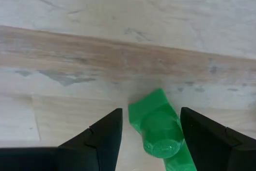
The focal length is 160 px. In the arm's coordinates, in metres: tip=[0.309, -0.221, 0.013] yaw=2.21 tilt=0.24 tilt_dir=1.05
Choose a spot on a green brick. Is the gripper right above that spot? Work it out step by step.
Green brick: at (159, 130)
Going straight down, the gripper lands at: (151, 112)
Gap right in the image ≈ 0.002 m
Gap up in the image ≈ 0.000 m
Image right, in the arm's axes = (cos(yaw), sin(yaw)) = (cos(2.21), sin(2.21)) = (-0.597, 0.803)
Image up, in the arm's axes = (-sin(yaw), cos(yaw)) = (-0.803, -0.597)
Move = gap right * image right + gap up * image up = 0.002 * (-0.597, 0.803) + 0.000 * (-0.803, -0.597) = (-0.001, 0.002) m
Target = tip + move = (0.309, -0.221) + (-0.001, 0.002) = (0.308, -0.219) m
Length of the move = sqrt((-0.001)^2 + 0.002^2) = 0.002 m
Lined up (within 0.02 m)? 0.002 < 0.02, so yes
